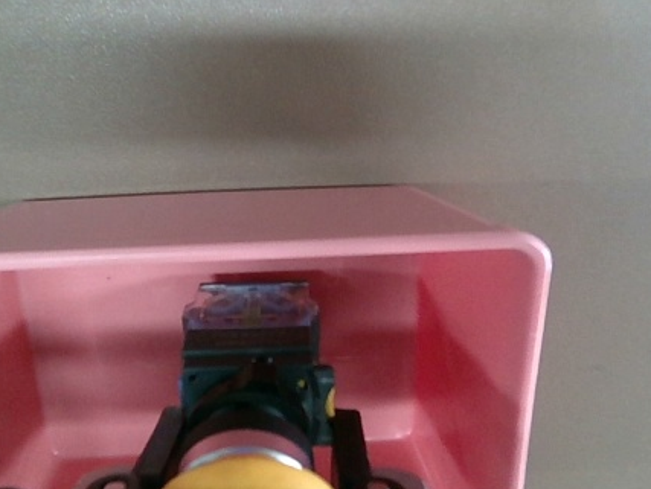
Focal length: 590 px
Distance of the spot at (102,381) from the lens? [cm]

19.5 cm

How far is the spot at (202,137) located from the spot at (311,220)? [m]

0.056 m

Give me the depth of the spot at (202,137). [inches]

6.9 in

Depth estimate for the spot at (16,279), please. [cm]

17.9 cm

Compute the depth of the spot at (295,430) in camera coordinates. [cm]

12.3 cm

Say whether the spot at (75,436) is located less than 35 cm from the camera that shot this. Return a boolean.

true

